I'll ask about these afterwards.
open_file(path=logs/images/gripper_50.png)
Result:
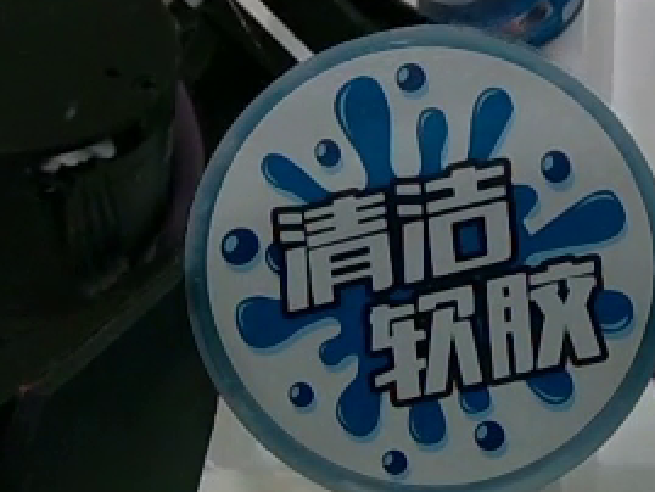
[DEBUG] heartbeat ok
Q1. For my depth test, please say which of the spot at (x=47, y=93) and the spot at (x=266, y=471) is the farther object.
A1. The spot at (x=266, y=471) is deeper.

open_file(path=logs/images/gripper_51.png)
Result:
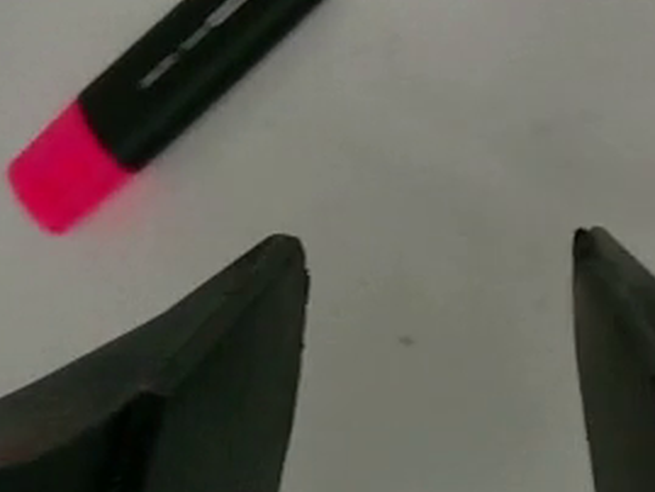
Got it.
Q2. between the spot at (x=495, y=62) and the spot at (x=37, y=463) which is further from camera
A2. the spot at (x=495, y=62)

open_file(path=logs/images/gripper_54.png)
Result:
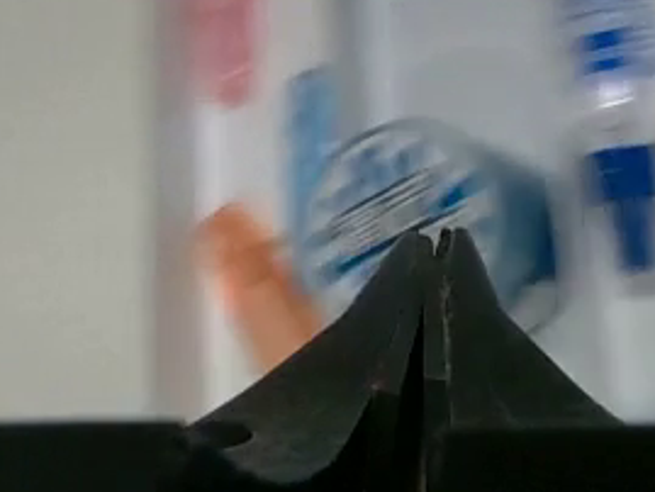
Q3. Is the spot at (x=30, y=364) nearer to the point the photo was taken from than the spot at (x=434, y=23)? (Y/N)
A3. N

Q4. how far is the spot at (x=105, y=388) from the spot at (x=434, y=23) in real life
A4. About 20.2cm, straight-line.

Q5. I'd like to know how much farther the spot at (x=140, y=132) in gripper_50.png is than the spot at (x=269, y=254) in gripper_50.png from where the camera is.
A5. Roughly 3.6cm.

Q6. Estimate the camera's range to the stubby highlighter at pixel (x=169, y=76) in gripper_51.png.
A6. About 24.9cm from the camera.

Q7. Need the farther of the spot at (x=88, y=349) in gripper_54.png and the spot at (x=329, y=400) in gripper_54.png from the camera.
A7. The spot at (x=88, y=349) in gripper_54.png is the farther one.

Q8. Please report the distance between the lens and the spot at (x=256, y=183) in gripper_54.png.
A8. Around 38.4cm.

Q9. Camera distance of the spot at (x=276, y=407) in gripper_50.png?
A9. I'd estimate 12.8cm.

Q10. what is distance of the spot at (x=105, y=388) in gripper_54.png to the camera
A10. 42.0cm.

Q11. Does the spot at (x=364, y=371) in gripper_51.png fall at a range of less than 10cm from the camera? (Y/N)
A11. N

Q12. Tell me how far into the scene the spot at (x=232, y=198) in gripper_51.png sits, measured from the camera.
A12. Roughly 26.0cm.

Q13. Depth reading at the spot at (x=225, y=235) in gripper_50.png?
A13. Roughly 12.8cm.

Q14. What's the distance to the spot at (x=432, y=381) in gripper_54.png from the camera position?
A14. 9.0cm.

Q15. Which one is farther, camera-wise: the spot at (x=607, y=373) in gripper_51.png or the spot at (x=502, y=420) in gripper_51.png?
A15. The farther one is the spot at (x=502, y=420) in gripper_51.png.

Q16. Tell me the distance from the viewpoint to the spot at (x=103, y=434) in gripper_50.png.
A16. Its depth is about 10.2cm.

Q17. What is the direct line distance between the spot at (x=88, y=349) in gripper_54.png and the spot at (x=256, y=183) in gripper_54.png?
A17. Roughly 10.6cm in a straight line.

